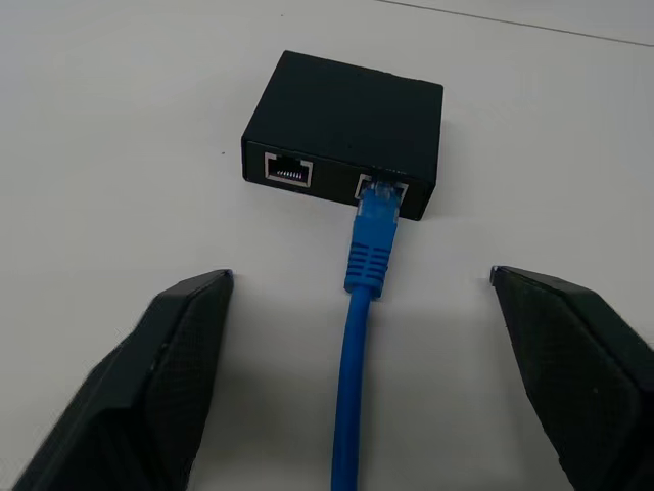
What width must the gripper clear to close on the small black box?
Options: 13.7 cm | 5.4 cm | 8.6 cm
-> 5.4 cm
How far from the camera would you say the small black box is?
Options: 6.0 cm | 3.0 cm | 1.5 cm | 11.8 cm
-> 11.8 cm
